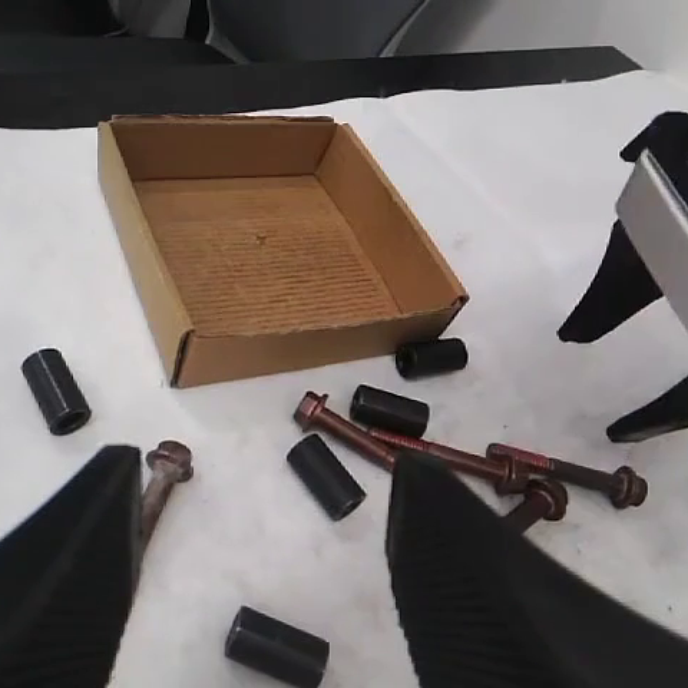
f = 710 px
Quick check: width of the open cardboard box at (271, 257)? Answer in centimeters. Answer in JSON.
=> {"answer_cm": 15.9}
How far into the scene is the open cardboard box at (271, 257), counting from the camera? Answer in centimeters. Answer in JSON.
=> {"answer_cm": 39.9}
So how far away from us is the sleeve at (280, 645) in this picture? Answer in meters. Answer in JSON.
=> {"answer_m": 0.244}
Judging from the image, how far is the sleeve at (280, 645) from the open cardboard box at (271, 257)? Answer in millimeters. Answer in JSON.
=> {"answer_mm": 213}
